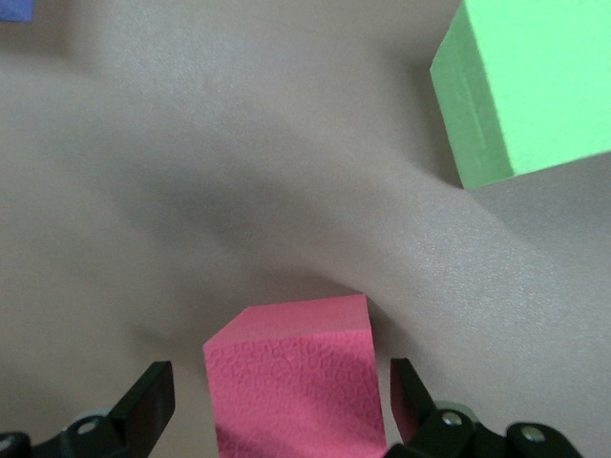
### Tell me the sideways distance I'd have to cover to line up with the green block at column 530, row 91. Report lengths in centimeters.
It's 7.9 centimeters to the right.

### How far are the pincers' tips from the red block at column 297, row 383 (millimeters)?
About 39 millimeters.

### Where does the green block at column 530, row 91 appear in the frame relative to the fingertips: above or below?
The green block at column 530, row 91 appears above the fingertips in the frame.

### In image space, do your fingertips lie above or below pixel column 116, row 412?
The fingertips appear above pixel column 116, row 412 in the picture.

